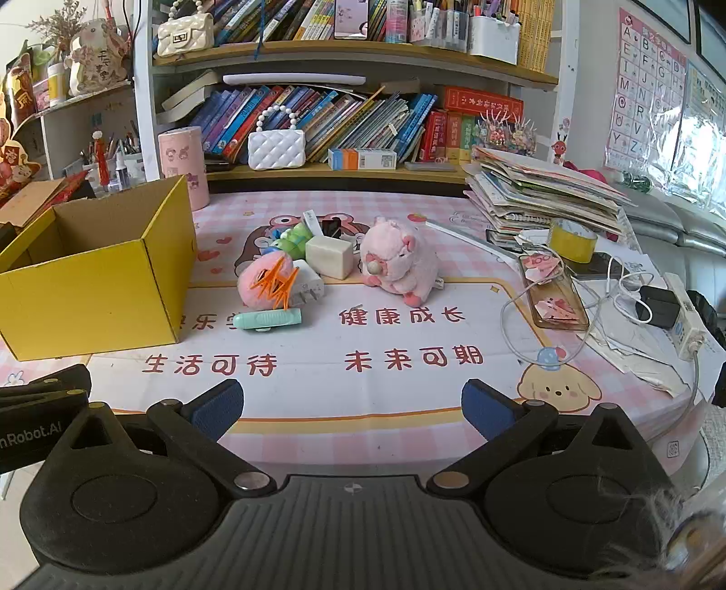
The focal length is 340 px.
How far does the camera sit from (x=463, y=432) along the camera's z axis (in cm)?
25.3

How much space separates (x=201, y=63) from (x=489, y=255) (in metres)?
0.779

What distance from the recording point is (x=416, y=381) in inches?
11.74

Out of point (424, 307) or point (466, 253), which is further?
point (466, 253)

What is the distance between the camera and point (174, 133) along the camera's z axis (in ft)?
1.682

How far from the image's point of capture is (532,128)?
69.8cm

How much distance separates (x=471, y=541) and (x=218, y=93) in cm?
86.8

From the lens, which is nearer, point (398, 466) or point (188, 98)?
point (398, 466)

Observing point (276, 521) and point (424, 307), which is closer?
point (276, 521)

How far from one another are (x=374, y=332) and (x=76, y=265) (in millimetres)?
307

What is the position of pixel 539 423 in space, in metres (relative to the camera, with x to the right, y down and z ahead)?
(0.048, 0.031, 0.074)

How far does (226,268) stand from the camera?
439mm

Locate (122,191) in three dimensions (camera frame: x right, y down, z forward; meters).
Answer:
(-0.343, -0.165, 0.402)

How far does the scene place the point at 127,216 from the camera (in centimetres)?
42.6

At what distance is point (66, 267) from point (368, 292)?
1.104ft

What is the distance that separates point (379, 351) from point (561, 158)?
2.345 feet

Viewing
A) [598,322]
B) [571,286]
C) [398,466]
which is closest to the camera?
[398,466]

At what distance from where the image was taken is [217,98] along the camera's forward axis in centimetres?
64.9

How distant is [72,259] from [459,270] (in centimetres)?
46.7

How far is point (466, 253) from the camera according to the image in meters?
0.504

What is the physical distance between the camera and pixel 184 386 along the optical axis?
0.275 m

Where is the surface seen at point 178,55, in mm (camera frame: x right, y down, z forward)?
(-371, -525, 507)

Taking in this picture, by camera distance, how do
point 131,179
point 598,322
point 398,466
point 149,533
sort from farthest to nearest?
1. point 131,179
2. point 598,322
3. point 398,466
4. point 149,533
